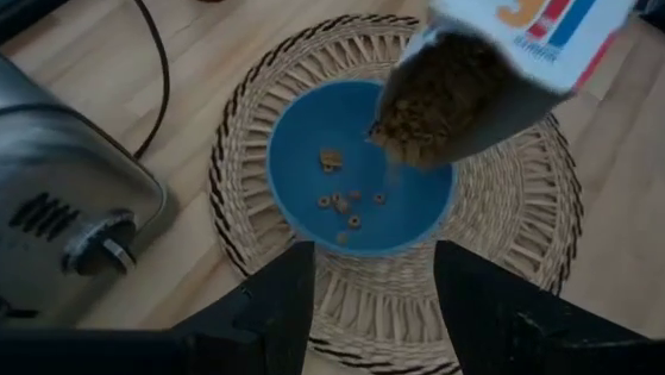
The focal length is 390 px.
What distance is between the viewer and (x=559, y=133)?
1.380ft

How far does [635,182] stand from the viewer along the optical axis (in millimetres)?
414

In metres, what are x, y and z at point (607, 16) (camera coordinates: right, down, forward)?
(0.083, -0.052, 0.113)

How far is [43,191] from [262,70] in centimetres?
25.1

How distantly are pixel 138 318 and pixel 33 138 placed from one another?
185 mm

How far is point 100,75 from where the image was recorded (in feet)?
1.26

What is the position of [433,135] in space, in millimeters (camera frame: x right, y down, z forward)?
(60, -31, 226)

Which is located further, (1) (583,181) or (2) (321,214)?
(1) (583,181)

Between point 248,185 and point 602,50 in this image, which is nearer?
point 602,50

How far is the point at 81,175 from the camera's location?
0.21 metres

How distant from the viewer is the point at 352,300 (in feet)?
1.10

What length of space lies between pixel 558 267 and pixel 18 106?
16.91 inches

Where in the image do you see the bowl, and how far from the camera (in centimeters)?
(358, 193), 36.2 centimeters

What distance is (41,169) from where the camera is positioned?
0.19 meters

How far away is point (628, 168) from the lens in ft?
1.37

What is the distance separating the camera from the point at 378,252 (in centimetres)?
28.5

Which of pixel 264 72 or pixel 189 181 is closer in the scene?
pixel 189 181

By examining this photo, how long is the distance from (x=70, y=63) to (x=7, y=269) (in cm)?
25.7
